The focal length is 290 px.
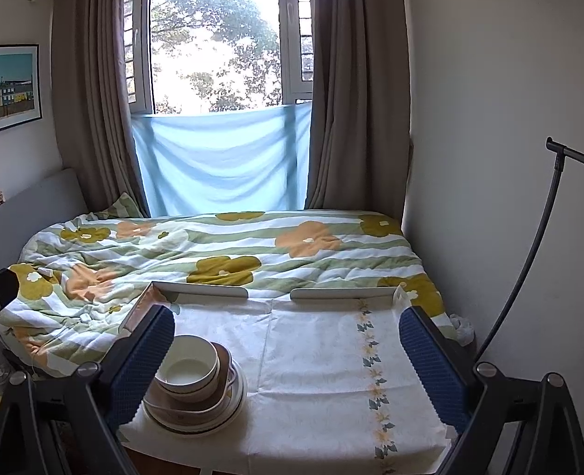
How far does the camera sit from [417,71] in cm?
109.6

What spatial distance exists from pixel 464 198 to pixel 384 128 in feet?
2.089

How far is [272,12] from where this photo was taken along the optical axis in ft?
4.035

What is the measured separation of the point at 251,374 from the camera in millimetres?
451

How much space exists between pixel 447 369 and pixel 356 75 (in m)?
1.448

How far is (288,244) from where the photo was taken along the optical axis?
1.191 m

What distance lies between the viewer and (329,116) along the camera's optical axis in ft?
4.335

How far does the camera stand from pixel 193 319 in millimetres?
577

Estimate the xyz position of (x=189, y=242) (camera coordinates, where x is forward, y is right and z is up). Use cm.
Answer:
(121.2, -45.6, -2.3)

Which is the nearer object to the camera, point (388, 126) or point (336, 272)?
point (336, 272)

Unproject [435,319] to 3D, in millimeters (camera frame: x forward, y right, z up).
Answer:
(731, 418, -240)

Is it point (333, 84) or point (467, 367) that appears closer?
point (467, 367)

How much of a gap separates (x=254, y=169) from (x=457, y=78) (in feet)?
3.903

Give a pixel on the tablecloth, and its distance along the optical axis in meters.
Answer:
(330, 359), 0.480 meters

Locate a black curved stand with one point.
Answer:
(549, 208)

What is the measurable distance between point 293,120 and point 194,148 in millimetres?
599

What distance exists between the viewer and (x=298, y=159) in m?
1.609

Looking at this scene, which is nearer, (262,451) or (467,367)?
(467,367)

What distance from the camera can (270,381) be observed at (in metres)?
0.437
